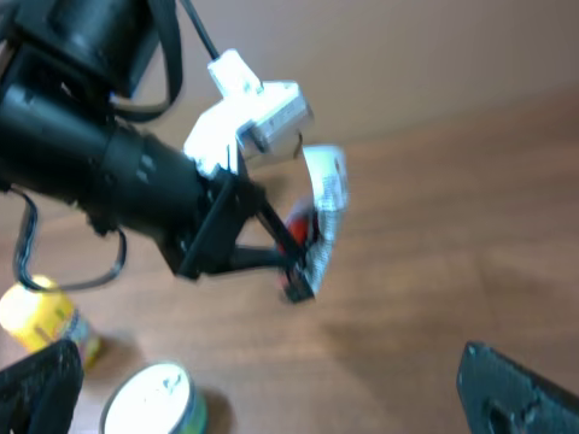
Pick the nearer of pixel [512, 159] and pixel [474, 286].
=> pixel [474, 286]
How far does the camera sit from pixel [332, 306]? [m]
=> around 0.365 metres
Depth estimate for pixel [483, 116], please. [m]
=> around 0.587 metres
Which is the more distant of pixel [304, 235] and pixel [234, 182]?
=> pixel [304, 235]
